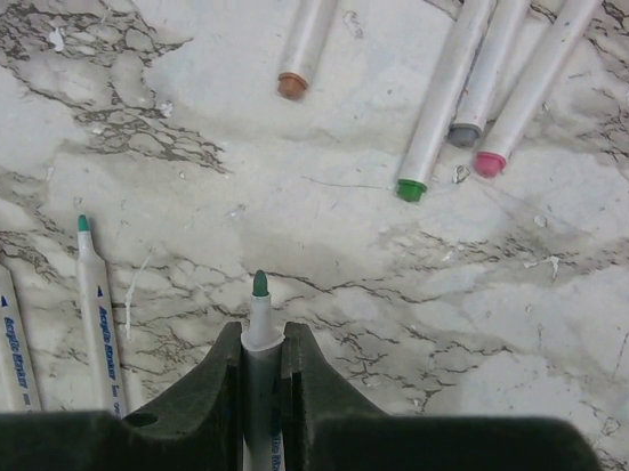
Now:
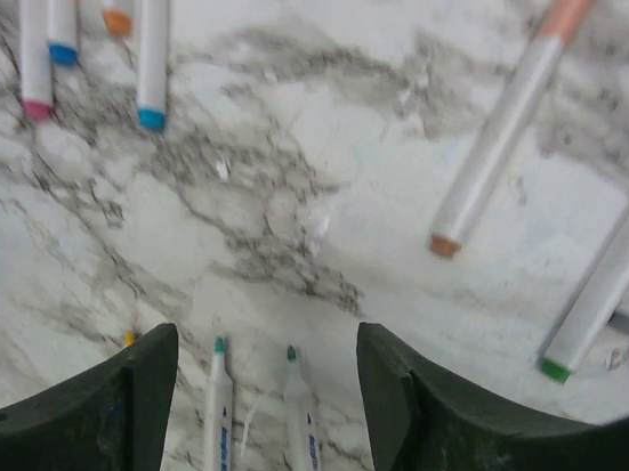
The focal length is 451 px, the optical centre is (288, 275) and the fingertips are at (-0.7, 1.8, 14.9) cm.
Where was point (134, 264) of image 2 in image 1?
out of view
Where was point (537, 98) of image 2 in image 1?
out of view
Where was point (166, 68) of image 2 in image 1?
out of view
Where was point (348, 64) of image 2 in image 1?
out of view
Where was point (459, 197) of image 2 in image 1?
[297, 34]
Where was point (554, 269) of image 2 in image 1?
[396, 97]
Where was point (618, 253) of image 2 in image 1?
[446, 70]
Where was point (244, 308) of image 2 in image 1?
[105, 183]
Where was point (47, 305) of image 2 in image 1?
out of view
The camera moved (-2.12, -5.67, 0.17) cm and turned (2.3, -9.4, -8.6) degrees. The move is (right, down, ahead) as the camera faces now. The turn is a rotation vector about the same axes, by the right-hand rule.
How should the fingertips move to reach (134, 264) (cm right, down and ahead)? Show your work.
Match in image 1: out of view, so can't triangulate
Depth ≈ 21.7 cm
Right of the camera = (x - centre x) * depth / focal length = (134 - 288) * 21.7 / 451 = -7.4 cm
Down from the camera = (y - centre y) * depth / focal length = (264 - 275) * 21.7 / 451 = -0.5 cm
Offset = (right, down, depth) - fingertips = (-7.4, -0.5, 21.7) - (-0.7, 1.8, 14.9) = (-6.7, -2.3, 6.8) cm
Is that point where the fingertips would close? no
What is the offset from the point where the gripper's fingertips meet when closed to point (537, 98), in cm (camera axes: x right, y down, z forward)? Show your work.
Match in image 1: out of view, so can't triangulate
Depth ≈ 17.6 cm
Right of the camera = (x - centre x) * depth / focal length = (537 - 288) * 17.6 / 451 = 9.7 cm
Down from the camera = (y - centre y) * depth / focal length = (98 - 275) * 17.6 / 451 = -6.9 cm
Offset = (right, down, depth) - fingertips = (9.7, -6.9, 17.6) - (-0.7, 1.8, 14.9) = (10.4, -8.7, 2.7) cm
Is that point where the fingertips would close? no
